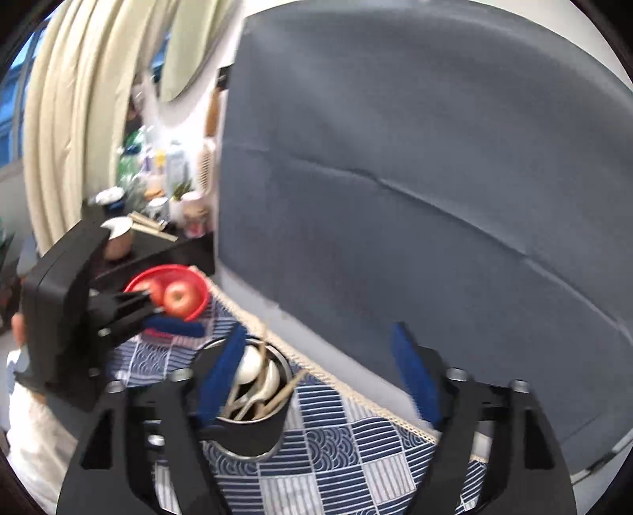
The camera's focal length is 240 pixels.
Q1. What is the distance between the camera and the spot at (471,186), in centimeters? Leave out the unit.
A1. 22

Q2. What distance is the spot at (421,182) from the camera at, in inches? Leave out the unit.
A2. 10

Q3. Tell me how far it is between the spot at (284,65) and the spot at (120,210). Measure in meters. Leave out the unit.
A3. 0.69

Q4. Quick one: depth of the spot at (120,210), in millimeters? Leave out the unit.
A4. 608

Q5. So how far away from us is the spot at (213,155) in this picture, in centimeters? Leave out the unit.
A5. 48

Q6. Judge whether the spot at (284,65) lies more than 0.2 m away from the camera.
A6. yes

